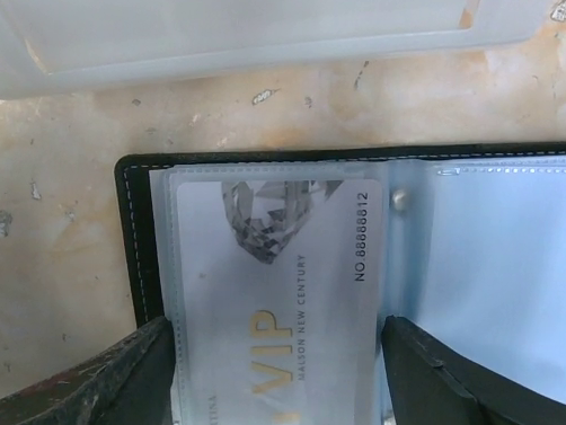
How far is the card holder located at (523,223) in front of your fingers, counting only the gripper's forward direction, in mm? Roughly 16 millimetres.
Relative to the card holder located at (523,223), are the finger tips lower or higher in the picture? Lower.
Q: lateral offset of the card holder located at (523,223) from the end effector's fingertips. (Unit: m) Right 0.069 metres.
